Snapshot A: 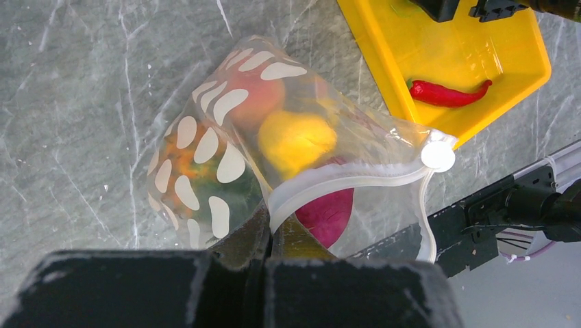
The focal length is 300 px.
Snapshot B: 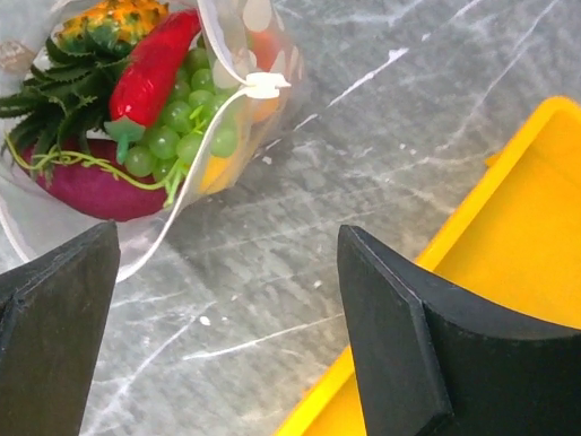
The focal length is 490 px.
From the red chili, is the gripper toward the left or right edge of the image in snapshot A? left
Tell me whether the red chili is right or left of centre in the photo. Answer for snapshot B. left
